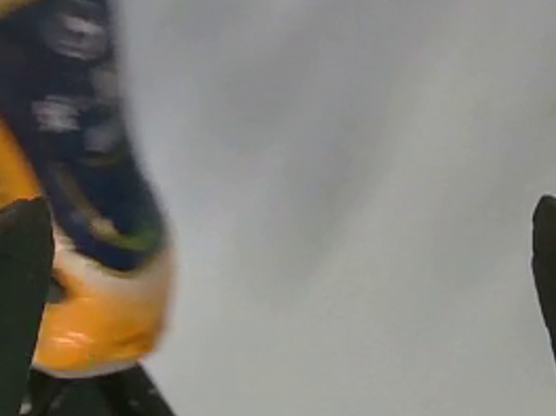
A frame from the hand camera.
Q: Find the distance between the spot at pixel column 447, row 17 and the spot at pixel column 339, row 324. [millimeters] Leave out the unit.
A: 170
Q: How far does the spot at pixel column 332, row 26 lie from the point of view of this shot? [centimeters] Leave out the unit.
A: 47.7
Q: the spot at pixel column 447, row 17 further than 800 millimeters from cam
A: No
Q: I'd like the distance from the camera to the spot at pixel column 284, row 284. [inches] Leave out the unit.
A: 18.0
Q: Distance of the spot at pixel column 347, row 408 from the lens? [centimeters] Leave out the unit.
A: 41.8
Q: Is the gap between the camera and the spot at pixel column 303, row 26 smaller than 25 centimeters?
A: No
